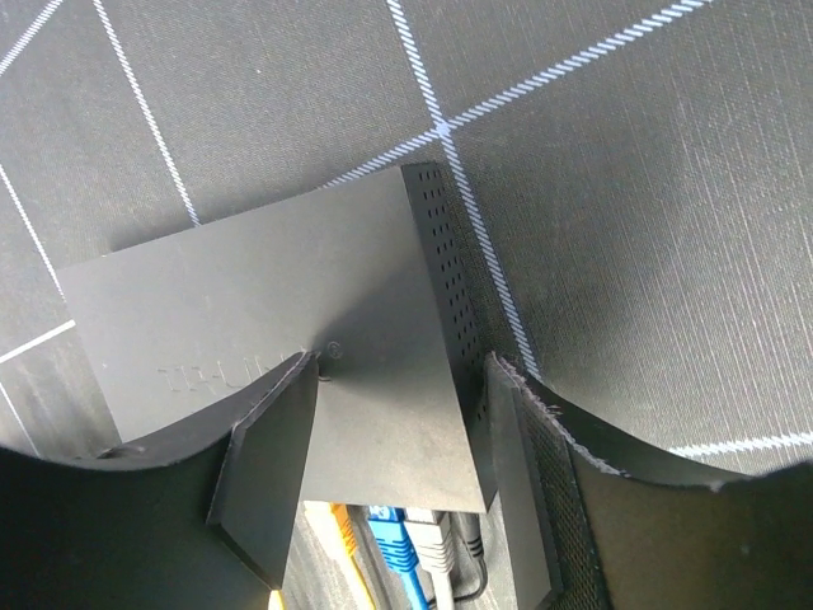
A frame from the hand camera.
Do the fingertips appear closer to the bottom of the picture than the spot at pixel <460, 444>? No.
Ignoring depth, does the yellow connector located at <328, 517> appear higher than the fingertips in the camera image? No.
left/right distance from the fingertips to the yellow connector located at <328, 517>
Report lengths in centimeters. Relative to the jaws, the side-to-side position of the yellow connector located at <328, 517> is 2.8 centimetres to the left.
